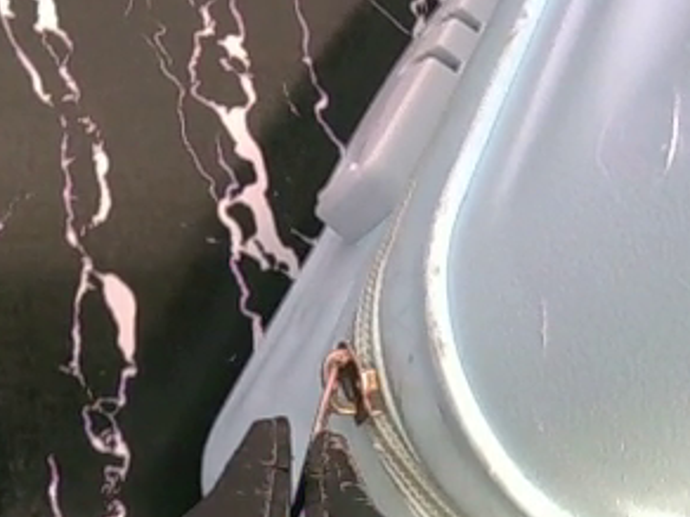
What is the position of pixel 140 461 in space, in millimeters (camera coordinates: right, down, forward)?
(-58, 57, 255)

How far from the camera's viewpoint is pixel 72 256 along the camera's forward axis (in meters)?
0.267

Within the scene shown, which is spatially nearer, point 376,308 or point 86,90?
point 376,308

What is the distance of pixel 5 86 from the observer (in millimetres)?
276

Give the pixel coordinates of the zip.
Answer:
(419, 492)

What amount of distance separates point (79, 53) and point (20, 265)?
76 millimetres

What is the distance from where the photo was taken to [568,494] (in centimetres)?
14.2

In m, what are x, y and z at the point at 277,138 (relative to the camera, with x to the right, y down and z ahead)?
(-0.023, -0.041, 0.322)

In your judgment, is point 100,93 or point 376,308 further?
point 100,93

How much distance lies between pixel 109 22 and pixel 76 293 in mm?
95

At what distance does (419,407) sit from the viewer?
148 mm

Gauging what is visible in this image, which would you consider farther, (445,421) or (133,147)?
(133,147)

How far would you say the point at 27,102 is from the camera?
0.277 metres

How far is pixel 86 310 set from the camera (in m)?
0.263

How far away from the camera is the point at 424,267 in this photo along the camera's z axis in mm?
150

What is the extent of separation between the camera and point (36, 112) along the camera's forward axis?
10.93 inches

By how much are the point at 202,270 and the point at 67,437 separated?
6.9cm

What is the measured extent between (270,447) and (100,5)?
0.721 feet
